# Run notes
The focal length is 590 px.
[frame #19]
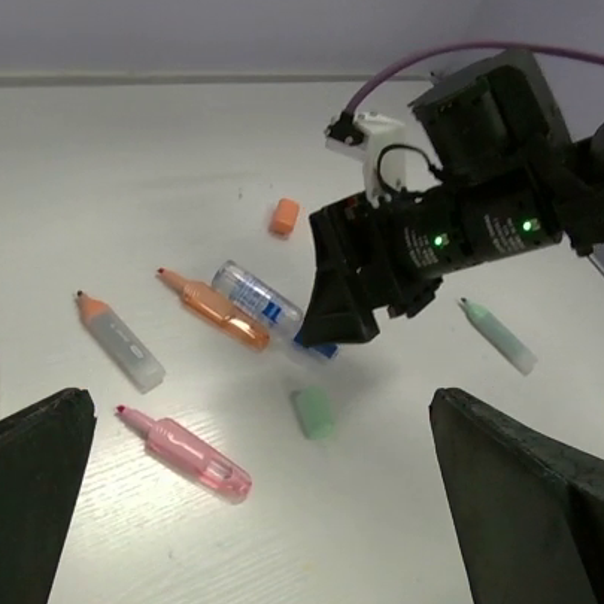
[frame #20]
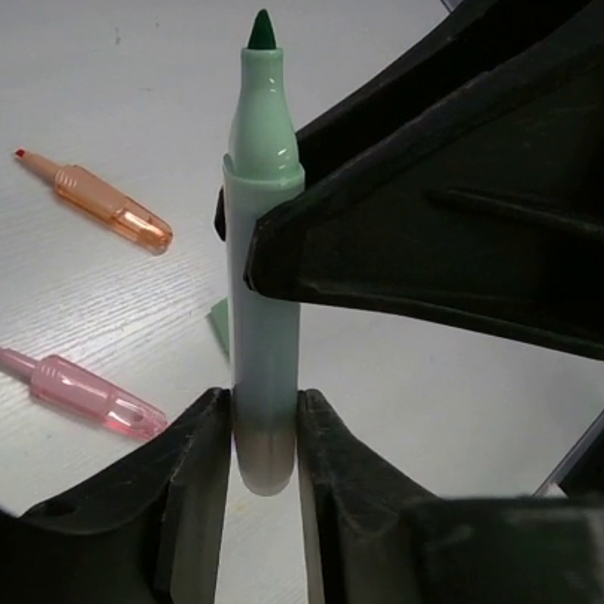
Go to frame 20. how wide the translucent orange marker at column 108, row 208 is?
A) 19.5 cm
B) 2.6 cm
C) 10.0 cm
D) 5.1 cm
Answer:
B
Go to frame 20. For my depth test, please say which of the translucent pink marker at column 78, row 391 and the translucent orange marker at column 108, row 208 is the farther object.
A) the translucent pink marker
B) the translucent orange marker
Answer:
B
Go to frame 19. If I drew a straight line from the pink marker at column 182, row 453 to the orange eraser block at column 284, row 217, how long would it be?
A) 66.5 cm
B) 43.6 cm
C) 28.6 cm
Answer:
C
